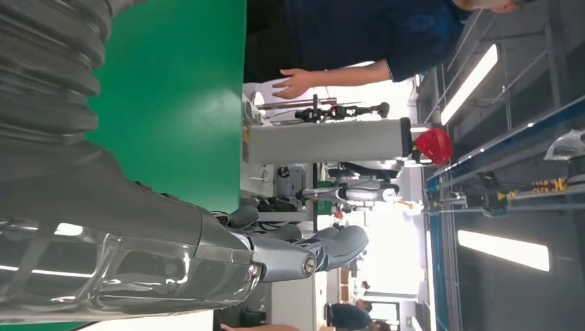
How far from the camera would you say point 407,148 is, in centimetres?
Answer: Depth: 135.4 centimetres.
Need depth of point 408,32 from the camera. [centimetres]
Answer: 97.0 centimetres, roughly.
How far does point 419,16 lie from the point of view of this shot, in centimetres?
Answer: Approximately 95.1 centimetres.
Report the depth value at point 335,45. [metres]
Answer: It's roughly 1.020 metres from the lens.
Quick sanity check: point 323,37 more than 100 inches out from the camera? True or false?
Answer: false
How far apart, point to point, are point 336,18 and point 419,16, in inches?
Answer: It's about 10.5 inches.
